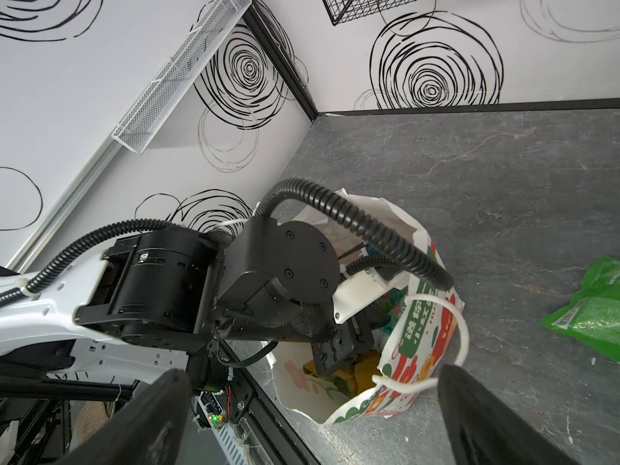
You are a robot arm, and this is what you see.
Of the two, point (617,421) and point (435,139), which one is farther back? Point (435,139)
Of the two, point (579,297) and point (59,244), which one is farther back? Point (59,244)
Of the two, point (71,305) and point (244,30), which one is farther back? Point (244,30)
How far off is point (223,355) from whoever took this picture (cm)? A rough figure will do. Approximately 63 centimetres
I want to know how far point (244,30) is from point (59,244). (in cm) A rough figure will do. Approximately 69 centimetres
I want to know how far point (579,297) is from point (435,139). (in cm) A rough figure will do. Approximately 38 centimetres
What is the true 3D distance from point (71,305) to point (223,355) (cm)? A rough figure will do. Approximately 50 centimetres
